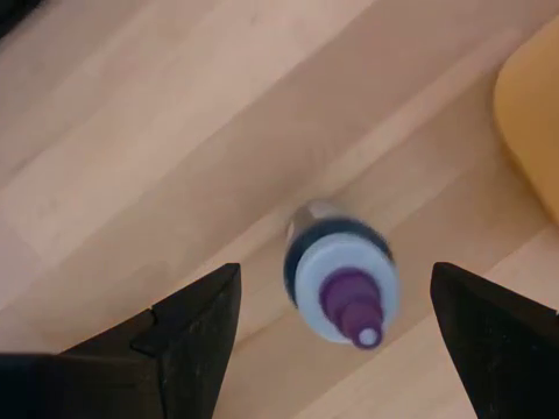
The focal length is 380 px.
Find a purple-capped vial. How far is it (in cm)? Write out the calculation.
Location: (340, 268)
Edge pixels: (287, 248), (396, 310)
Size in pixels = √((396 − 287)² + (310 − 248)²) = 125 px
Real size ≈ 3.7 cm
Depth = focal length × real size / size in pixels = 380 × 3.7 / 125 = 11.2 cm
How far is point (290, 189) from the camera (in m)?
0.187
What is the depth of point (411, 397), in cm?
19.9
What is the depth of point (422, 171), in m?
0.187
